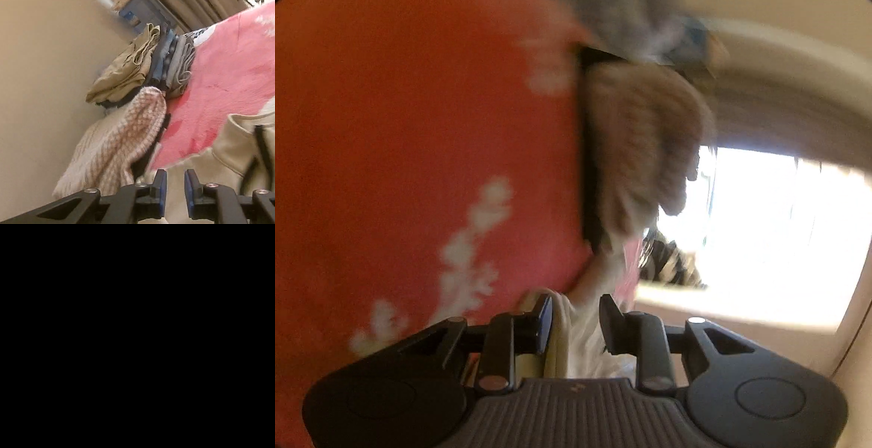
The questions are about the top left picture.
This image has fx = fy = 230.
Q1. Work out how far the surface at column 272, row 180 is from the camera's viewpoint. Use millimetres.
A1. 229 millimetres.

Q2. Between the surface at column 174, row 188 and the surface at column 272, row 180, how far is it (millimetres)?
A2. 148 millimetres.

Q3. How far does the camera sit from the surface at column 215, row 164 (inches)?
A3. 11.9 inches.

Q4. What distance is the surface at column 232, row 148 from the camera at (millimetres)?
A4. 289 millimetres.

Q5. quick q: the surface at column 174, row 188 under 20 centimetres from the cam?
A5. No.

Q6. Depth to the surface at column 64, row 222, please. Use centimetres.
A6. 6.7 centimetres.

